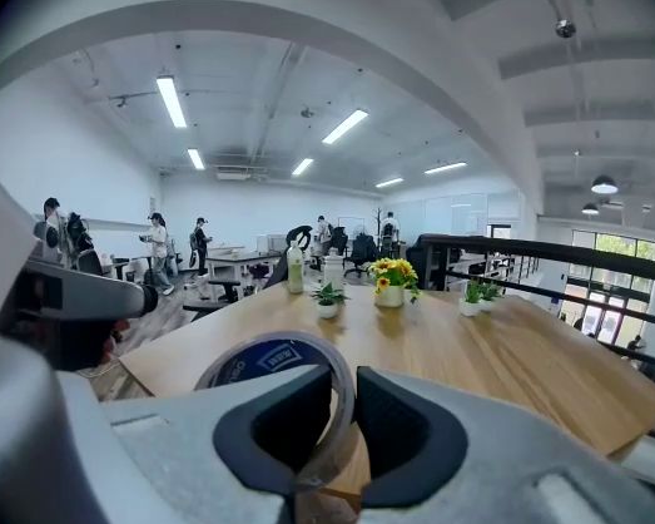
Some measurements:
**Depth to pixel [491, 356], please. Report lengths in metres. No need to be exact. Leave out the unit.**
0.3

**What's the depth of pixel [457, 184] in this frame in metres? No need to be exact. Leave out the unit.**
4.3

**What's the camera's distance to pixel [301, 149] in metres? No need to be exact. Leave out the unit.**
4.7

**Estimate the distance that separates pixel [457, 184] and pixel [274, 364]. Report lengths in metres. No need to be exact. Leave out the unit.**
6.0

